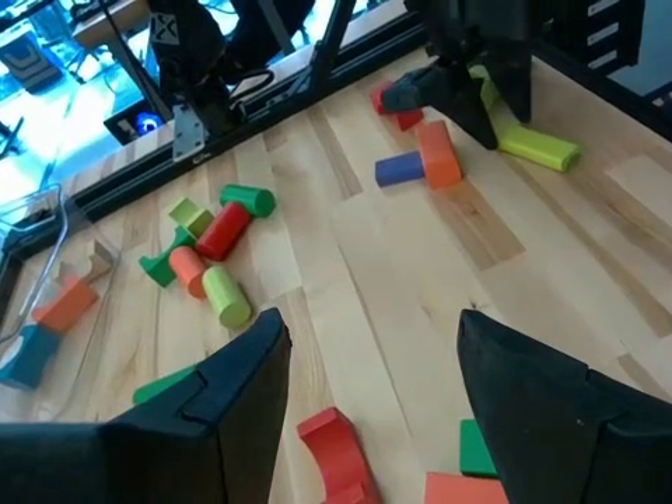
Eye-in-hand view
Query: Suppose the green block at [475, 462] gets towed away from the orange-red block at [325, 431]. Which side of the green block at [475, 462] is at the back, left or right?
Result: left
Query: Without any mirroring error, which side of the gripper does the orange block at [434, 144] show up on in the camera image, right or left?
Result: right
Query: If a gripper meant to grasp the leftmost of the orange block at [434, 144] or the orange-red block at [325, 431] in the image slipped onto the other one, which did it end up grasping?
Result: the orange block
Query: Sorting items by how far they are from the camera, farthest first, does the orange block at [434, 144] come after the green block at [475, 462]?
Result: no
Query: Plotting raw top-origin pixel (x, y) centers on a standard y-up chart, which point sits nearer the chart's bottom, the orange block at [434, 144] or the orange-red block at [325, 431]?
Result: the orange block
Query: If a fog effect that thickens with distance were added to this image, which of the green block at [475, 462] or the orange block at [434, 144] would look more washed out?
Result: the orange block
